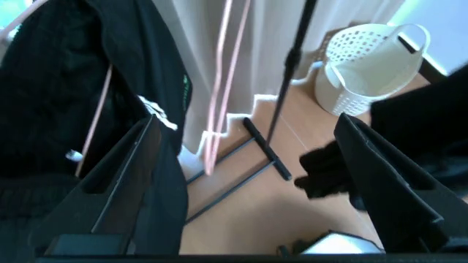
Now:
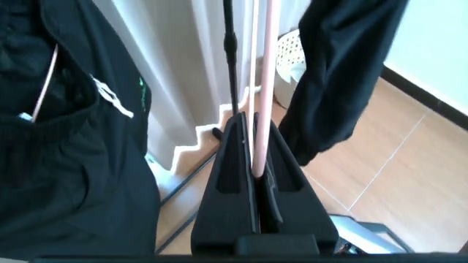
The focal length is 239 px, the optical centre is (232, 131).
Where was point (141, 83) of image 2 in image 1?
[185, 81]
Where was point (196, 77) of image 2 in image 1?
[239, 70]
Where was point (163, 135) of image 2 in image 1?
[194, 121]
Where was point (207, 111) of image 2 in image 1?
[242, 100]
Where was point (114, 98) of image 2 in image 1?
[161, 112]
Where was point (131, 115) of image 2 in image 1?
[175, 127]
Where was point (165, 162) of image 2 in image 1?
[193, 147]
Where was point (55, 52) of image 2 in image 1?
[109, 71]
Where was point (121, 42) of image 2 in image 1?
[173, 40]
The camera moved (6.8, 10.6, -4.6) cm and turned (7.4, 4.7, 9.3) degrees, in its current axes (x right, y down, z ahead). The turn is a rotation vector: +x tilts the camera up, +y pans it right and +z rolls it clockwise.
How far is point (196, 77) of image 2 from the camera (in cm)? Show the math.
Same point in image 1: (239, 70)
Lens distortion: small
Corrected for the turn = (239, 70) rotated by (-7.4, -4.7, -9.3) degrees = (212, 103)
Parallax in y = 103 - 77 = 26 px
Pixels from centre = 103 - 131 = -28 px
Depth = (focal length × move down - pixels from centre × move ahead) / parallax = (239 × 10.6 - (-28) × (-4.6)) / 26 = (2533.4 - 128.8) / 26 = 2404.6 / 26 = 92.5 cm
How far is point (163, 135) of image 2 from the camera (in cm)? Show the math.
Same point in image 1: (194, 121)
Lens distortion: small
Corrected for the turn = (194, 121) rotated by (-7.4, -4.7, -9.3) degrees = (175, 160)
Parallax in y = 160 - 135 = 25 px
Pixels from centre = 160 - 131 = 29 px
Depth = (focal length × move down - pixels from centre × move ahead) / parallax = (239 × 10.6 - 29 × (-4.6)) / 25 = (2533.4 - (-133.4)) / 25 = 2666.8 / 25 = 106.7 cm
